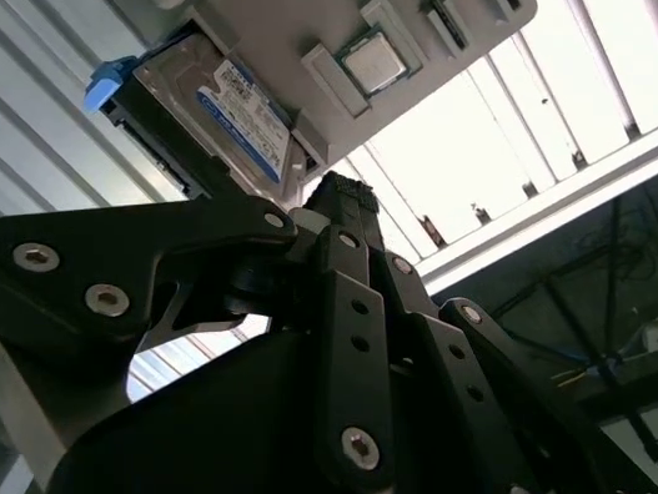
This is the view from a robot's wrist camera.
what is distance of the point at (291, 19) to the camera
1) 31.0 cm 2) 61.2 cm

1

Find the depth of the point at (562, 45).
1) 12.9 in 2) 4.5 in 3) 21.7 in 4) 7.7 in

1

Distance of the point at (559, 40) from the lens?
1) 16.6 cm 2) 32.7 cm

2

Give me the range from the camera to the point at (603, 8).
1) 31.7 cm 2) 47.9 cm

1

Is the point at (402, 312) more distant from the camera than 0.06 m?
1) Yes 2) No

1

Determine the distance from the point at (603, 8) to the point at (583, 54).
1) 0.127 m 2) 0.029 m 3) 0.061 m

2

